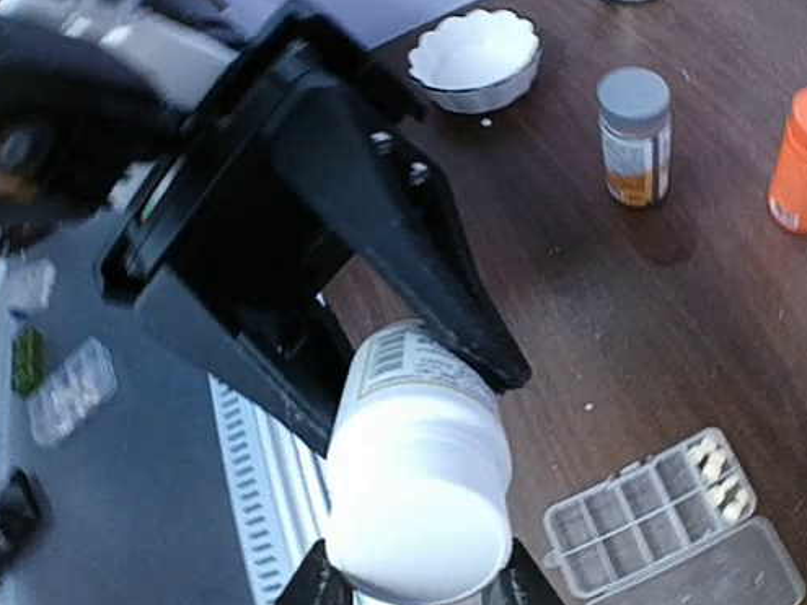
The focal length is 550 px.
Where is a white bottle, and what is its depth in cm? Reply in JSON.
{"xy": [418, 467], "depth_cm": 7.6}
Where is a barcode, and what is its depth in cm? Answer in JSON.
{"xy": [388, 361], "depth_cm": 10.3}
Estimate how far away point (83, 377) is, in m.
0.517
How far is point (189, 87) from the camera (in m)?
0.127
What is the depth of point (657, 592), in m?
0.279
